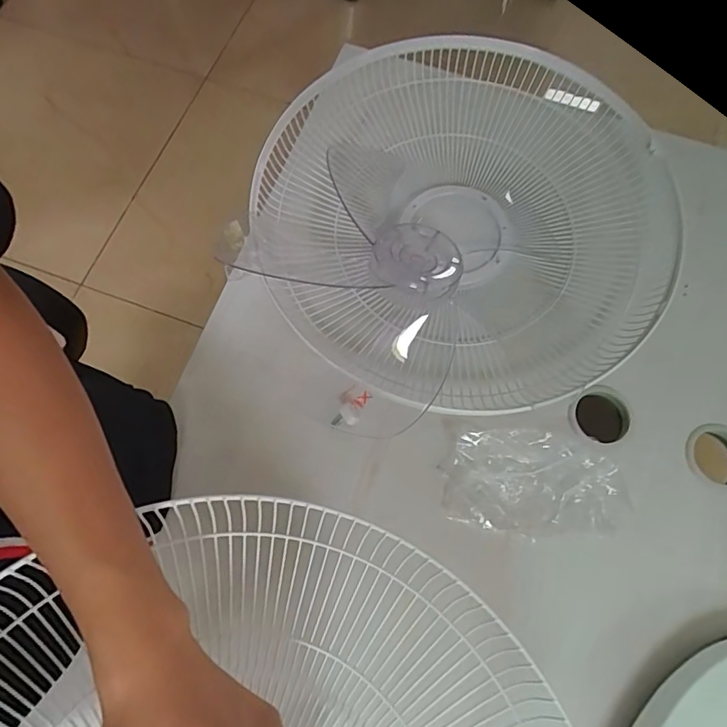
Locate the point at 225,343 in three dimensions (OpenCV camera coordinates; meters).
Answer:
(-0.150, -0.022, 0.546)

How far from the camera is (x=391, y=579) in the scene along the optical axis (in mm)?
347

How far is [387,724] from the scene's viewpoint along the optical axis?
0.326m

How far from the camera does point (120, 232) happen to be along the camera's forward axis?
1.685 meters

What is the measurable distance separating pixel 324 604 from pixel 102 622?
14.5 cm

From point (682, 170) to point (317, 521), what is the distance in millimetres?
601

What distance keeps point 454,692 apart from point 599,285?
0.432 metres

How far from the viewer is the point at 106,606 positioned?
0.849 feet

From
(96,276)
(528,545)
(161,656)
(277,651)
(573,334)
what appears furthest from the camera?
(96,276)

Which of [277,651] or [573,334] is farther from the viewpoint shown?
[573,334]

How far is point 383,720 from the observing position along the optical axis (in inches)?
12.86

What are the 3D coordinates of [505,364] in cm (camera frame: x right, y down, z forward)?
(15.3, 0.1, 54.2)

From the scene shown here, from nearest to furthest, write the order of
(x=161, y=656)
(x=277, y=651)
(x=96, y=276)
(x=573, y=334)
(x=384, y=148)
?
(x=161, y=656)
(x=277, y=651)
(x=573, y=334)
(x=384, y=148)
(x=96, y=276)

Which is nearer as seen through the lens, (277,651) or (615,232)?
(277,651)

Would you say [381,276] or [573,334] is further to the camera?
[573,334]

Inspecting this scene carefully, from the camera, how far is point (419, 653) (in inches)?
13.40

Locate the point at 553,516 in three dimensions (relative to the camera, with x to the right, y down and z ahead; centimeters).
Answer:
(18.9, 15.2, 49.9)

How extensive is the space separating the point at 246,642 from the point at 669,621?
39.5 centimetres

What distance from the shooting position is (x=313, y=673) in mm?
335

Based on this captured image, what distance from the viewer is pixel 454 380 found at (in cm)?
53.3

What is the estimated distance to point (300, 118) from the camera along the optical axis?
57.3 centimetres

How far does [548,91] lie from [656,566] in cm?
56.2

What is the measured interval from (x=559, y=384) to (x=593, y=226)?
22.2 cm
